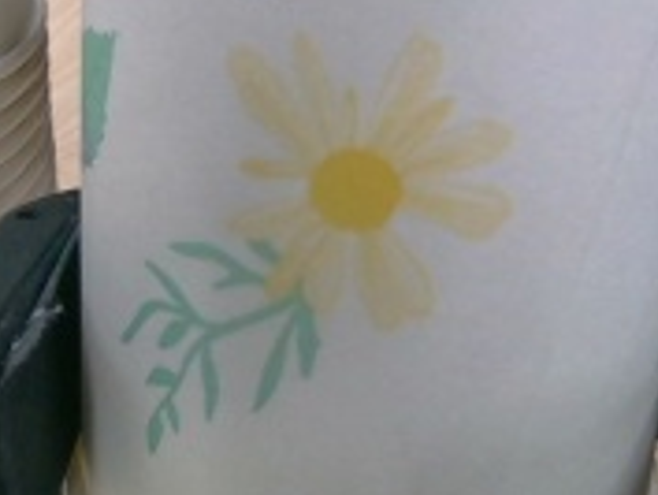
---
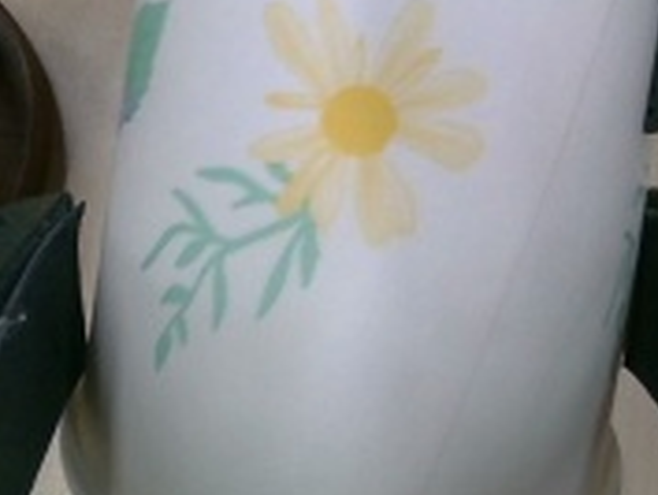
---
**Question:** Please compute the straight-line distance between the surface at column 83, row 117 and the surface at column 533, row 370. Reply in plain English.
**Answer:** Somewhere around 132 millimetres.

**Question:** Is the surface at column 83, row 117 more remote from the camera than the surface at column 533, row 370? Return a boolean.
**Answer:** True

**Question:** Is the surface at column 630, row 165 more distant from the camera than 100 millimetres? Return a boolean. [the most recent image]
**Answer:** False

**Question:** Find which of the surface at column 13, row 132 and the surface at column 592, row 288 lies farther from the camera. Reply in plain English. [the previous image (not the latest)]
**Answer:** The surface at column 13, row 132 sits farther back.

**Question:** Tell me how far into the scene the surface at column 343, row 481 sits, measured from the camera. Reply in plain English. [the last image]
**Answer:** Depth: 69 millimetres.

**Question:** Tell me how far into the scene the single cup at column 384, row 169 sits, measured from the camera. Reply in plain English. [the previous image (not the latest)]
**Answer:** Around 50 millimetres.

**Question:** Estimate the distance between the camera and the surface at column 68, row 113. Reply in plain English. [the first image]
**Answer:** Somewhere near 302 millimetres.

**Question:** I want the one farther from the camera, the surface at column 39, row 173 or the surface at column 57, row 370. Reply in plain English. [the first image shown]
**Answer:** The surface at column 39, row 173 is deeper.

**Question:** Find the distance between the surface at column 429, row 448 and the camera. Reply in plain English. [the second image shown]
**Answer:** It's roughly 70 millimetres from the lens.

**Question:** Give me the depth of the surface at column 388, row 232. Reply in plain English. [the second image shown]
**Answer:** The camera is 65 millimetres from the surface at column 388, row 232.

